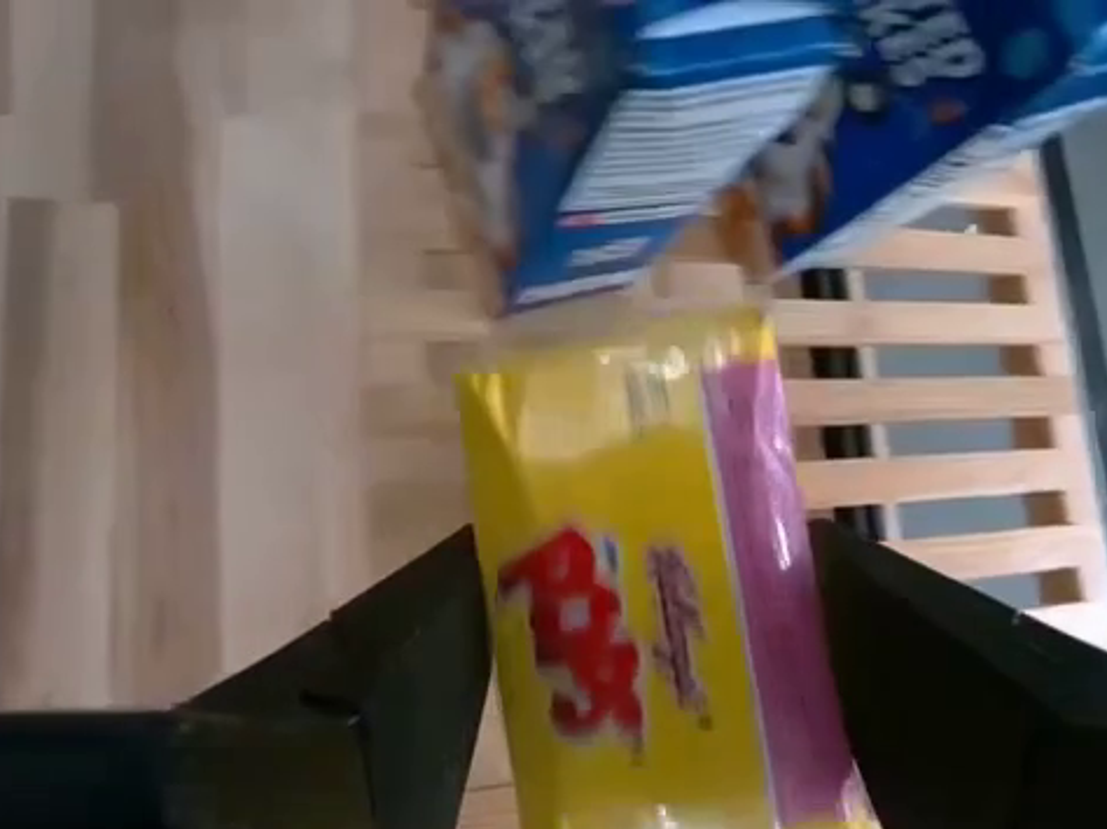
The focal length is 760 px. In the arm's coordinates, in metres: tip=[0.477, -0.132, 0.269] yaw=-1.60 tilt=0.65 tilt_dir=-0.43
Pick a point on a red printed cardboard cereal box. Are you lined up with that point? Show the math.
Red printed cardboard cereal box: pixel (673, 722)
Going straight down, the gripper lands at: (664, 548)
Gap right in the picture ≈ -0.005 m
Gap up in the picture ≈ -0.021 m
Picture right, in the arm's axes = (cos(yaw), sin(yaw)) = (cos(-1.60), sin(-1.60)) = (-0.029, -1.000)
Picture up, in the arm's axes = (-sin(yaw), cos(yaw)) = (1.000, -0.029)
Move = gap right · picture right + gap up · picture up = -0.005 · (-0.029, -1.000) + (-0.021) · (1.000, -0.029) = (-0.021, 0.006) m
Goal = tip + move = (0.477, -0.132) + (-0.021, 0.006) = (0.456, -0.126) m
Length of the move = √((-0.021)² + 0.006²) = 0.022 m
Lined up (within 0.02 m)? 0.022 ≥ 0.02, so no
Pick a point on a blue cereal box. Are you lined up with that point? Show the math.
Blue cereal box: pixel (606, 103)
Going straight down, the gripper lands at: (664, 548)
Gap right in the picture ≈ -0.008 m
Gap up in the picture ≈ 0.072 m
Picture right, in the arm's axes = (cos(yaw), sin(yaw)) = (cos(-1.60), sin(-1.60)) = (-0.029, -1.000)
Picture up, in the arm's axes = (-sin(yaw), cos(yaw)) = (1.000, -0.029)
Move = gap right · picture right + gap up · picture up = -0.008 · (-0.029, -1.000) + 0.072 · (1.000, -0.029) = (0.072, 0.006) m
Goal = tip + move = (0.477, -0.132) + (0.072, 0.006) = (0.549, -0.126) m
Length of the move = √(0.072² + 0.006²) = 0.072 m
Lined up (within 0.02 m)? 0.072 ≥ 0.02, so no
